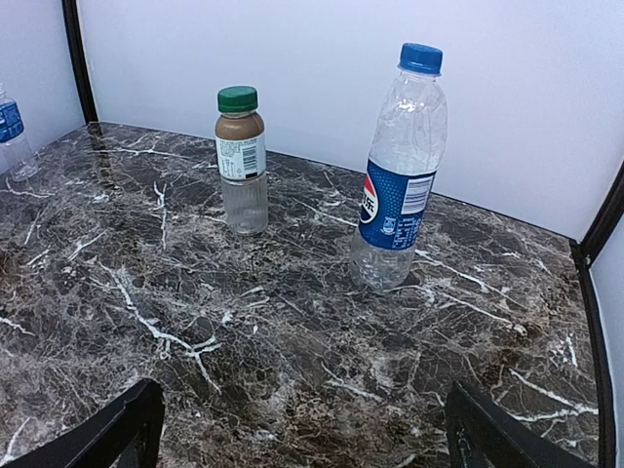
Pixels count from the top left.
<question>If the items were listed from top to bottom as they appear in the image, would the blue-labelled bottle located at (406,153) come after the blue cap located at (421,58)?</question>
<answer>yes</answer>
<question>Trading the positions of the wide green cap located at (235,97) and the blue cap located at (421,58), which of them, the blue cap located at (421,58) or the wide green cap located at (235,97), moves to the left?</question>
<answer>the blue cap</answer>
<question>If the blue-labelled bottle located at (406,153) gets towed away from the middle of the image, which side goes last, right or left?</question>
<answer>left</answer>
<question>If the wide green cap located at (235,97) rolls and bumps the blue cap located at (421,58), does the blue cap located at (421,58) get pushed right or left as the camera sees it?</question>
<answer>right</answer>
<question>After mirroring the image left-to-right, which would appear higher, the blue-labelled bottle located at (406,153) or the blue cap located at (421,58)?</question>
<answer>the blue cap</answer>
